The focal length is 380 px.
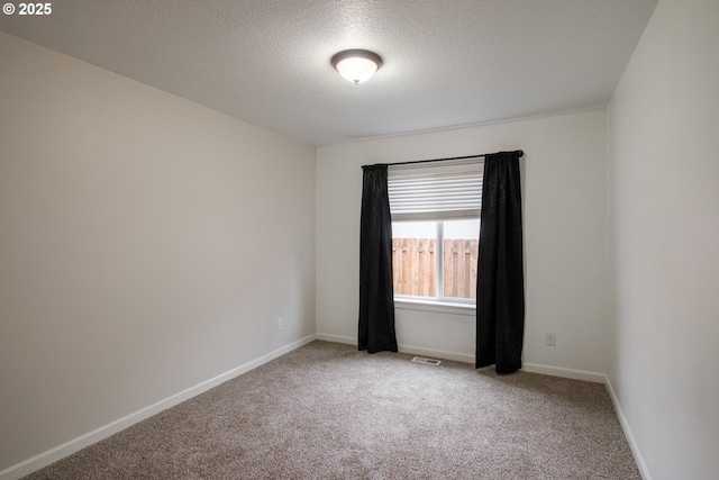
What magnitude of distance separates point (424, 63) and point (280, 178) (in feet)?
7.08

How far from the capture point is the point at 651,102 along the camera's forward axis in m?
1.92

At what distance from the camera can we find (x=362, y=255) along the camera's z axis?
4.21 metres

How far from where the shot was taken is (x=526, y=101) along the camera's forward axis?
121 inches

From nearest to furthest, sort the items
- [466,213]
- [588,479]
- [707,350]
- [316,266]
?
[707,350] → [588,479] → [466,213] → [316,266]

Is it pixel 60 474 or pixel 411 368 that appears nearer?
pixel 60 474

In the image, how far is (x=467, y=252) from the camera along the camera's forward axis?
12.8ft

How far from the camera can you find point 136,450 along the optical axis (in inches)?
90.7

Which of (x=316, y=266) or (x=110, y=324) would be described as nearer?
(x=110, y=324)

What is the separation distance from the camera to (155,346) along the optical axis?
278 cm

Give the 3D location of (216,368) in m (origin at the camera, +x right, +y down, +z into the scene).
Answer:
(-1.25, 1.12, 3.29)

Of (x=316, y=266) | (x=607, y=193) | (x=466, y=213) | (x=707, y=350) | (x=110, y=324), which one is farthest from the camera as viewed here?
(x=316, y=266)

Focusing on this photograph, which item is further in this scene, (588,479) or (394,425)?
(394,425)

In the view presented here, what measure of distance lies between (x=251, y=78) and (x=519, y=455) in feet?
9.70

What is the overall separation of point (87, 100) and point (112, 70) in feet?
0.90

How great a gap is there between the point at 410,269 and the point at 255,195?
6.11 ft

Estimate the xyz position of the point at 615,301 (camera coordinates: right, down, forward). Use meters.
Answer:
(1.97, 0.48, 2.90)

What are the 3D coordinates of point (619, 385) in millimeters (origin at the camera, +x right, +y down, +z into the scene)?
(1860, 1037, 2688)

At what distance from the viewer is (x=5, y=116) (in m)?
2.00

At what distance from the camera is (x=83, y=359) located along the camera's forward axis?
2346 millimetres

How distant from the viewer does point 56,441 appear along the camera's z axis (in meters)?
2.21

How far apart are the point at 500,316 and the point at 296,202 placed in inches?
97.5

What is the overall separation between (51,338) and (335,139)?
312 centimetres
